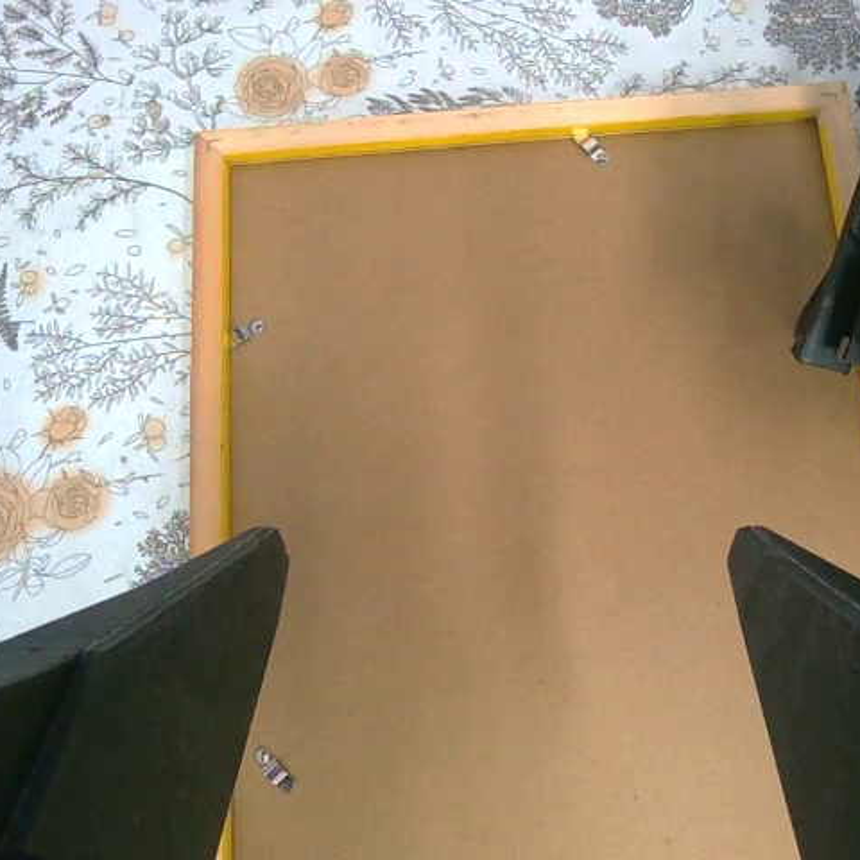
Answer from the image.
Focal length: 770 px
How far away from the fingertips is the thin brown rectangular backing board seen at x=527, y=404?
Options: 16.3 inches | 9.1 inches | 51.8 inches | 29.0 inches
Answer: 9.1 inches
